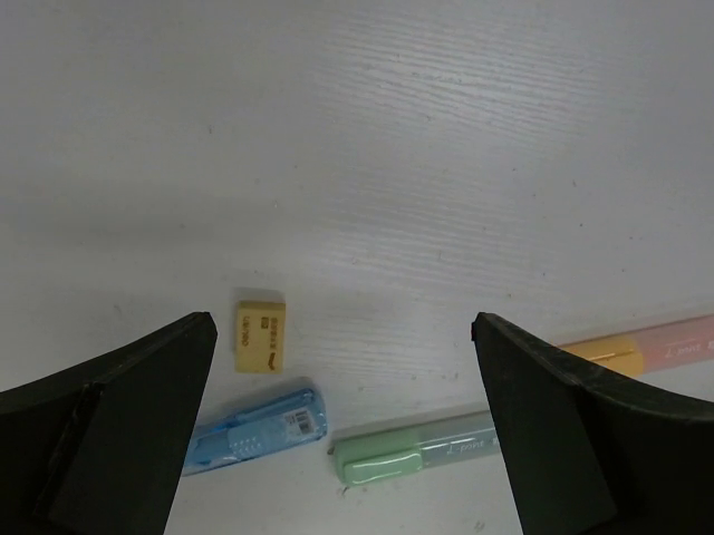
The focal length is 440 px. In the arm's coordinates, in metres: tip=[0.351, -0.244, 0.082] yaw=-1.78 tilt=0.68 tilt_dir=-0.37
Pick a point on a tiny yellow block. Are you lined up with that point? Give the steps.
Tiny yellow block: pixel (261, 320)
Where the gripper would land if lowered straight down: (330, 279)
Gap right in the image ~ -0.032 m
Gap up in the image ~ -0.016 m
Image right, in the arm's axes = (cos(yaw), sin(yaw)) = (cos(-1.78), sin(-1.78)) = (-0.208, -0.978)
Image up, in the arm's axes = (-sin(yaw), cos(yaw)) = (0.978, -0.208)
Move = gap right * image right + gap up * image up = -0.032 * (-0.208, -0.978) + (-0.016) * (0.978, -0.208) = (-0.009, 0.035) m
Target = tip + move = (0.351, -0.244) + (-0.009, 0.035) = (0.342, -0.209) m
Distance to move = sqrt((-0.009)**2 + 0.035**2) = 0.036 m
Lined up (within 0.02 m)? 0.036 >= 0.02, so no
